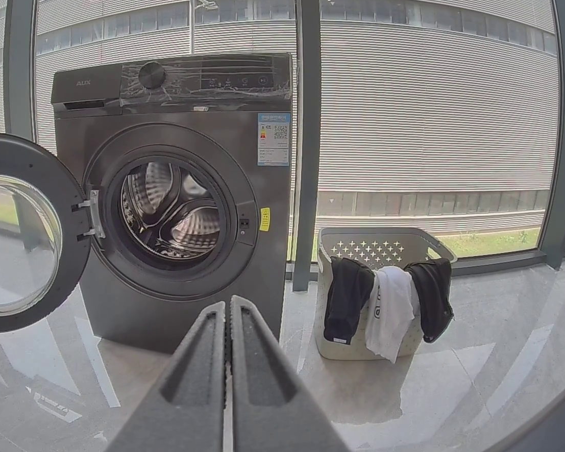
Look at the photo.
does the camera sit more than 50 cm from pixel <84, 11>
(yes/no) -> Yes
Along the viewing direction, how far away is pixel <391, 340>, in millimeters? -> 682 mm
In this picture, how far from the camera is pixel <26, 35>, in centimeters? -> 73.7 cm
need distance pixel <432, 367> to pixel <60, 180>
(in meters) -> 1.157 m
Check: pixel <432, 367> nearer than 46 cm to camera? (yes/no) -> No
